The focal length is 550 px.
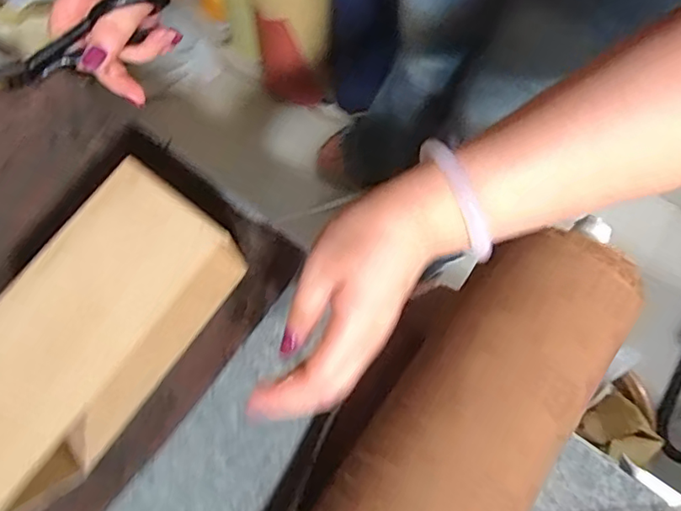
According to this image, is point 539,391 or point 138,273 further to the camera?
point 539,391

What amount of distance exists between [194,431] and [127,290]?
0.688 feet

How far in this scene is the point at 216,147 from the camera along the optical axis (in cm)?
127.0

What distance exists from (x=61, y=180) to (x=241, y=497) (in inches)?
13.27

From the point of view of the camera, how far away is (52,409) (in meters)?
0.323

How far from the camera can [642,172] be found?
333mm

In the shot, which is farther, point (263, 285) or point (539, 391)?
point (263, 285)

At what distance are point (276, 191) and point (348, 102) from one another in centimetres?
27.7

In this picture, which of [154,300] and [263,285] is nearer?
[154,300]

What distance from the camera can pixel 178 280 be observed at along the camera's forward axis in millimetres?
343

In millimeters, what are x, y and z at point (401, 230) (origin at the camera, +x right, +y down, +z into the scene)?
(37, -17, 346)

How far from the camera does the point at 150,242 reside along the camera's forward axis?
0.340m

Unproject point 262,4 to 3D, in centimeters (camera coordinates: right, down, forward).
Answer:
(-14.9, -48.0, 98.2)

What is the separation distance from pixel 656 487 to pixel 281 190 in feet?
3.131

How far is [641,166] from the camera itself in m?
0.329

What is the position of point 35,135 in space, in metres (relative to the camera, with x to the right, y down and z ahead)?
(-0.293, -0.115, 0.490)

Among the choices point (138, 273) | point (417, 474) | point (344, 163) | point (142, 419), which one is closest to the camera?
point (138, 273)

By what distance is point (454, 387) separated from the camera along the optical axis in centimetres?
43.2

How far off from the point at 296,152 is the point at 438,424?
1.018 meters

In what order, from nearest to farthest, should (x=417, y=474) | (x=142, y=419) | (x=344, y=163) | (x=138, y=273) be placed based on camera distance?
(x=138, y=273) → (x=417, y=474) → (x=142, y=419) → (x=344, y=163)

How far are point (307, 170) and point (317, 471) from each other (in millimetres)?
966

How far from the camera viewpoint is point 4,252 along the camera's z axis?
495 millimetres

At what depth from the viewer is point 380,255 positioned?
0.343 m
